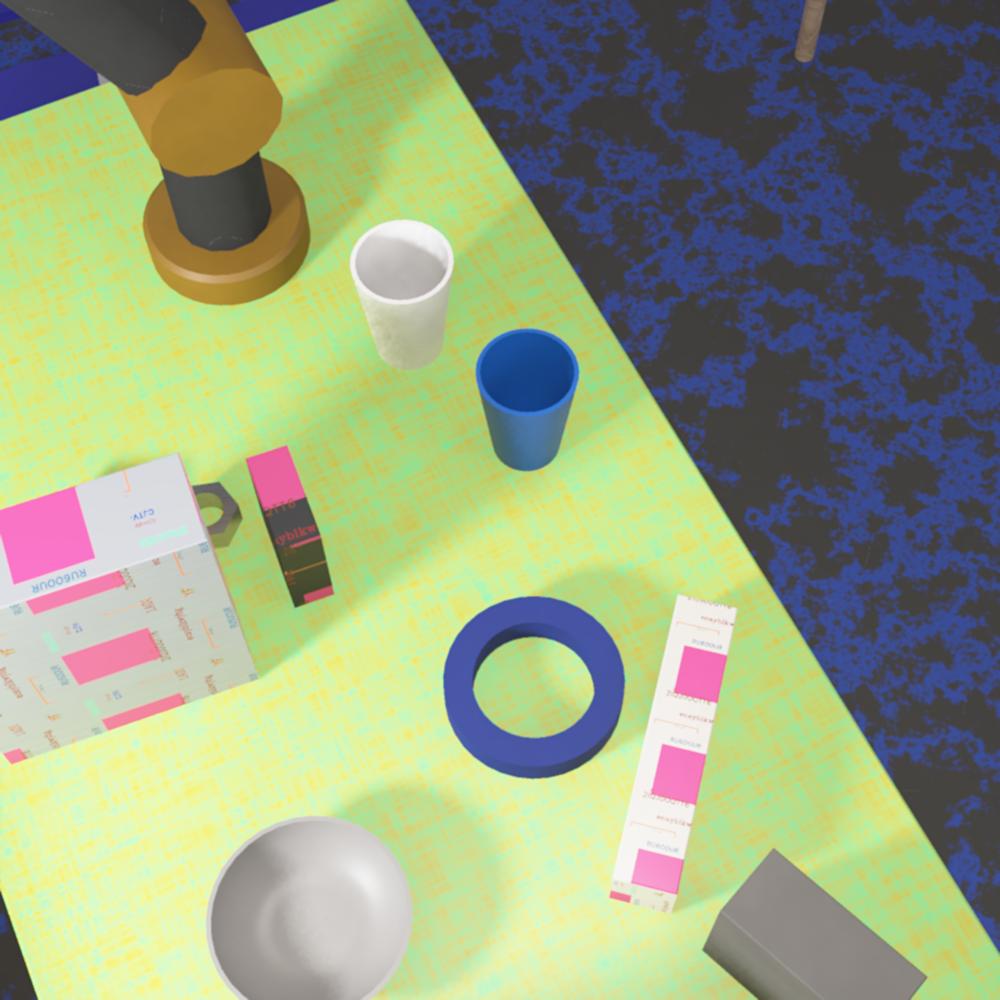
narrower than 2 inches, the box at (673, 755)?
=> yep
What is the true length of the box at (673, 755), not its size in pixels?
=> 7.4 inches
